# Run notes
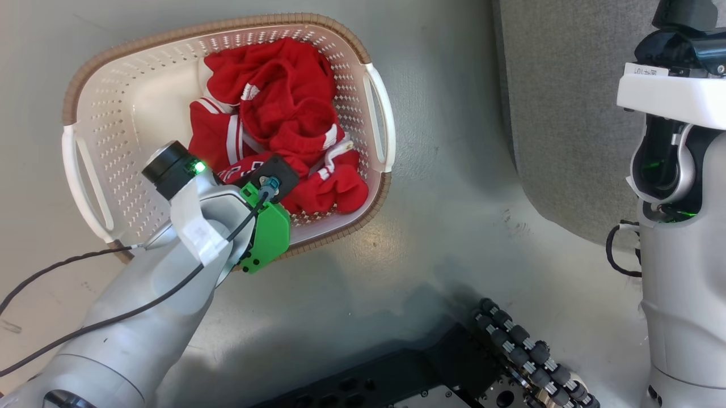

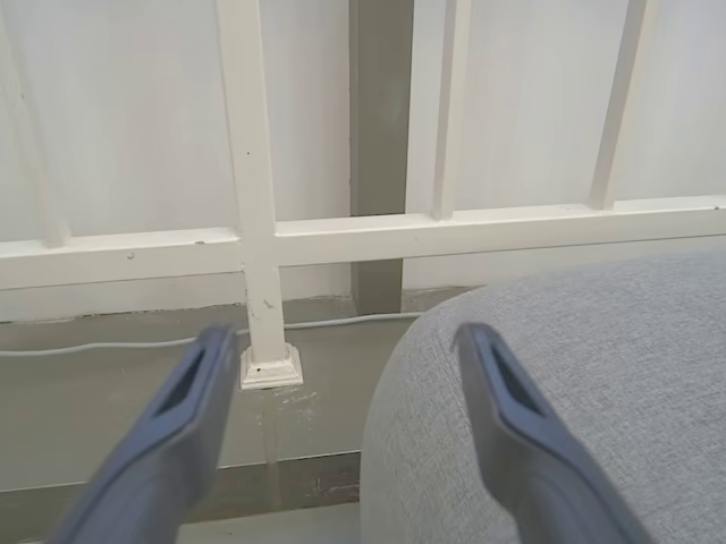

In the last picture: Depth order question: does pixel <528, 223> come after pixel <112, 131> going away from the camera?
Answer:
no
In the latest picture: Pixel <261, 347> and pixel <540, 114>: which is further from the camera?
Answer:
pixel <540, 114>
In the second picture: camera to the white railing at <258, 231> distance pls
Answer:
approx. 57.8 cm
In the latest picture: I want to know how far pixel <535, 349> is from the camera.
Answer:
approx. 26.5 cm
